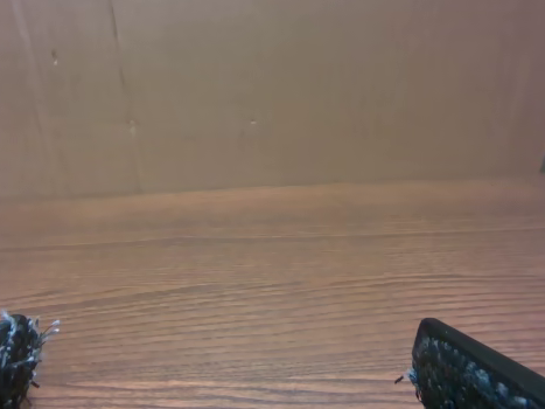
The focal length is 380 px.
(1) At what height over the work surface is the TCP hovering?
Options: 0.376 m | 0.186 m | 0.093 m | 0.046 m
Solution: 0.186 m
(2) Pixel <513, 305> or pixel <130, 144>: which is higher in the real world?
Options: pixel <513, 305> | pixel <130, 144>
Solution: pixel <130, 144>
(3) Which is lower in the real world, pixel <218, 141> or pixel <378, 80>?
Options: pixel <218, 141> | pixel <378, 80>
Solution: pixel <218, 141>
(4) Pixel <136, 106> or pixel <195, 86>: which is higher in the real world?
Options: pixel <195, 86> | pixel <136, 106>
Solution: pixel <195, 86>
